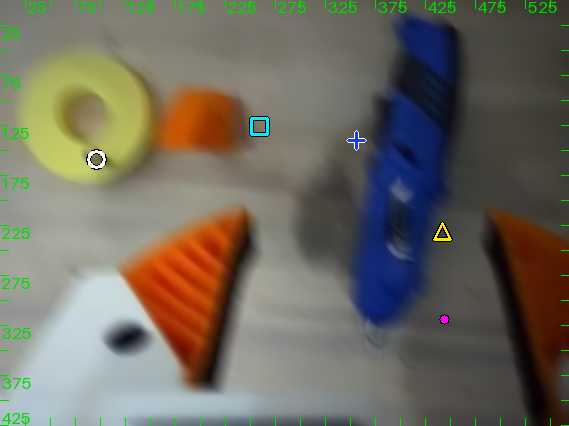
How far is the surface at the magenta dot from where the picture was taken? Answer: 36.9 centimeters
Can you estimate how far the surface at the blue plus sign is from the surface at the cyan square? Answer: 7.1 centimeters
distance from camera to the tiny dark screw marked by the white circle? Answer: 37.3 centimeters
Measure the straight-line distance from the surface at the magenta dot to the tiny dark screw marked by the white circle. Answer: 26.9 centimeters
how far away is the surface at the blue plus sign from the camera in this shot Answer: 36.4 centimeters
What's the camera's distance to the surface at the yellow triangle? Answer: 36.1 centimeters
